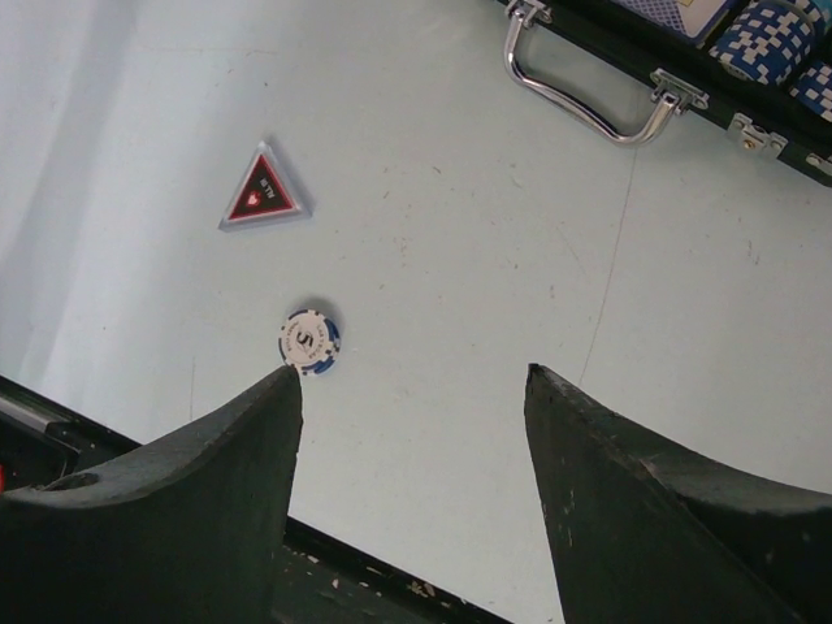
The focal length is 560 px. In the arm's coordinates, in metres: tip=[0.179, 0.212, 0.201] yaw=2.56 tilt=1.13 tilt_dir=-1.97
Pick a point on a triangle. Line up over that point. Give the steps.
Triangle: pixel (261, 200)
Going straight down, the gripper lands at: (531, 408)
Offset right in the picture ≈ -0.179 m
Offset up in the picture ≈ 0.147 m
Picture right, in the arm's axes = (cos(yaw), sin(yaw)) = (cos(2.56), sin(2.56)) = (-0.836, 0.549)
Picture up, in the arm's axes = (-sin(yaw), cos(yaw)) = (-0.549, -0.836)
Move = offset right × picture right + offset up × picture up = -0.179 × (-0.836, 0.549) + 0.147 × (-0.549, -0.836) = (0.069, -0.221) m
New position = tip + move = (0.179, 0.212) + (0.069, -0.221) = (0.248, -0.009) m
Length of the move = √(0.069² + (-0.221)²) = 0.232 m
Lined up already (within 0.02 m)? 0.232 ≥ 0.02, so no
